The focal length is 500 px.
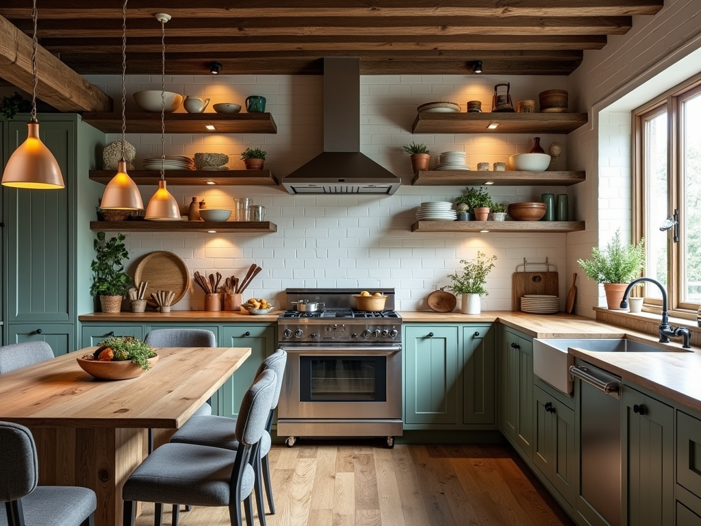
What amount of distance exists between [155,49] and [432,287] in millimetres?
2941

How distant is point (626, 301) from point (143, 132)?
403 cm

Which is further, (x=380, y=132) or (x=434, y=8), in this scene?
(x=380, y=132)

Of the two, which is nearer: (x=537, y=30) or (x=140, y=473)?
(x=140, y=473)

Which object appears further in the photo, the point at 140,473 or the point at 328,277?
the point at 328,277

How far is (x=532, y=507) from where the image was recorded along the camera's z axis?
2.84 metres

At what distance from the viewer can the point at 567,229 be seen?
4.02 meters

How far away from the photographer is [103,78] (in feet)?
14.5

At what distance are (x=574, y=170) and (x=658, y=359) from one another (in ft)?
7.97

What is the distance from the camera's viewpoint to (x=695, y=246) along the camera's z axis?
3014 mm

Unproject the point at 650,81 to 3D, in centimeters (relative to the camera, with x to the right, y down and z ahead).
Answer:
(187, -113, 313)

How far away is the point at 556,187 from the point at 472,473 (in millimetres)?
2513

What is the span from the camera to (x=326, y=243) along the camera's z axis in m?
4.43

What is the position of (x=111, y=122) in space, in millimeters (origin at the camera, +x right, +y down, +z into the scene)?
(-1924, -1126, 4051)

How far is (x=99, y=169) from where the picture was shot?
422 centimetres

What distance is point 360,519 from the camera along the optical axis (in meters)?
2.70

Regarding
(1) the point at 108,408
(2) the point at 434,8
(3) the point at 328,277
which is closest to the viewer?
(1) the point at 108,408

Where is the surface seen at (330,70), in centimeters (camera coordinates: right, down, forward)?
(-16, -159, 417)

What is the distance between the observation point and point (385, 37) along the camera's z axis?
378 centimetres

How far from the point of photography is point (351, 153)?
4.11 m

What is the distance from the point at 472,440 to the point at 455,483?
79 cm

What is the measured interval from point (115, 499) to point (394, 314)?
7.84ft

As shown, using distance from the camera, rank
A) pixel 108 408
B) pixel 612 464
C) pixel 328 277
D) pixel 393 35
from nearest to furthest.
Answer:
pixel 108 408, pixel 612 464, pixel 393 35, pixel 328 277
